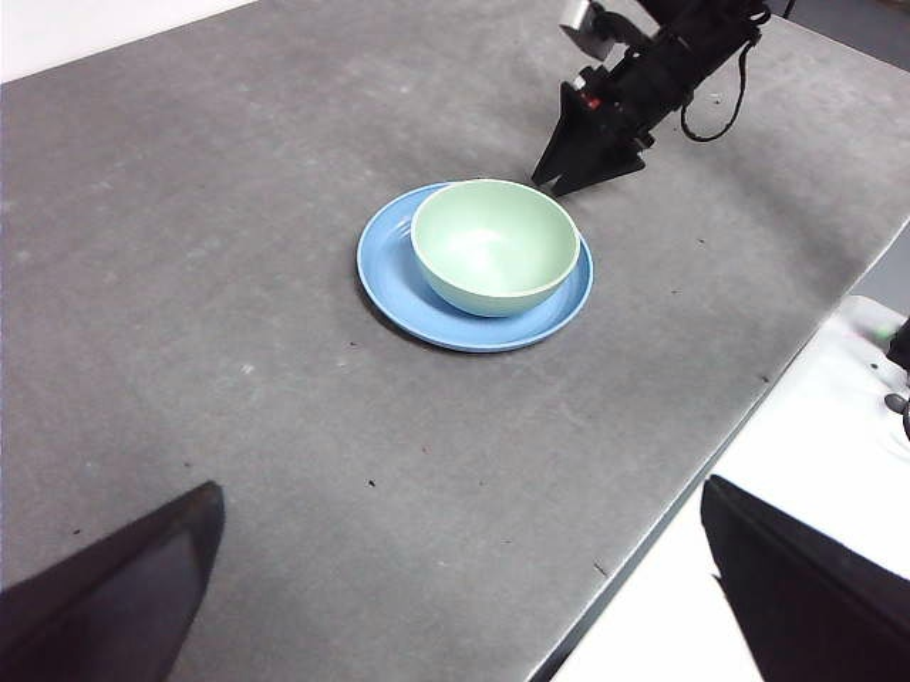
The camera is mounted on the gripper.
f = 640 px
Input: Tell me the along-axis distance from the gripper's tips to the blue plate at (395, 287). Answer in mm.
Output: 415
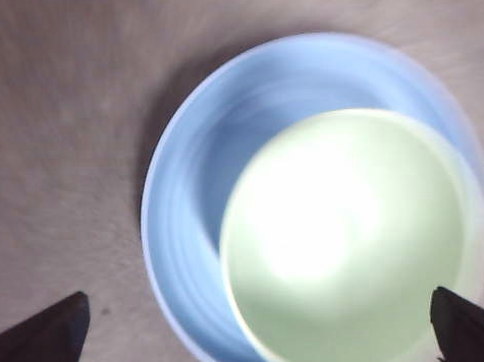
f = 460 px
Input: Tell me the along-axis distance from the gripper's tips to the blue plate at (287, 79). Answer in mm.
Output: 171
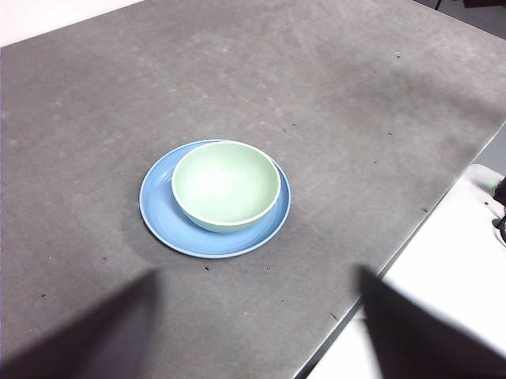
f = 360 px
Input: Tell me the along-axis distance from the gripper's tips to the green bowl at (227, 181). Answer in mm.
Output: 385
